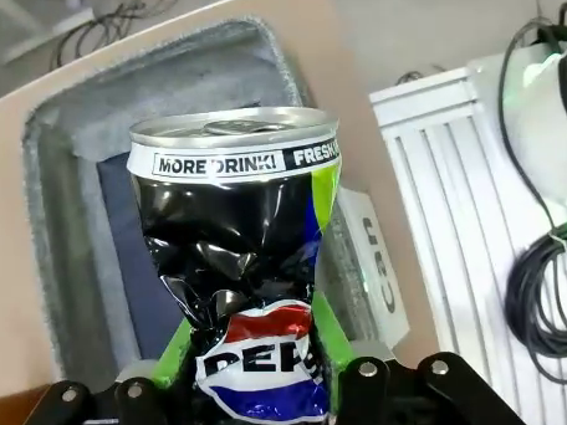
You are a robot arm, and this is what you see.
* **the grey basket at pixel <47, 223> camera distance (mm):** 318
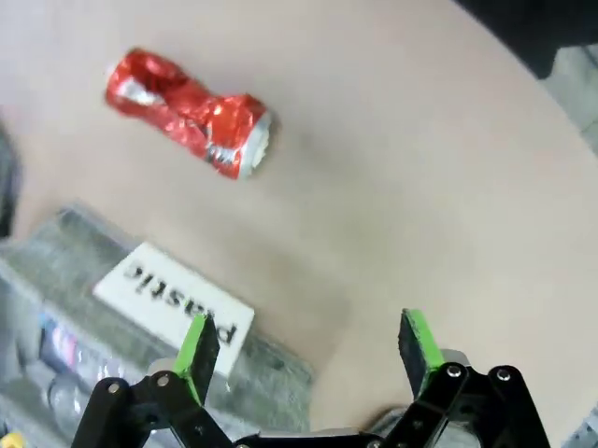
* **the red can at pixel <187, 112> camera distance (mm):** 210
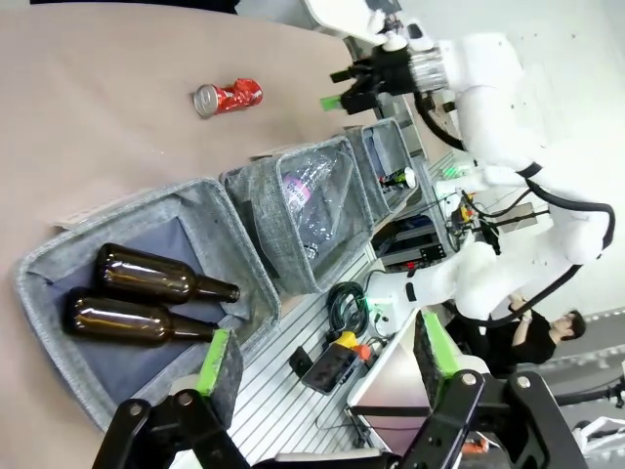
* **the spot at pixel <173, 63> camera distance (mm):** 498
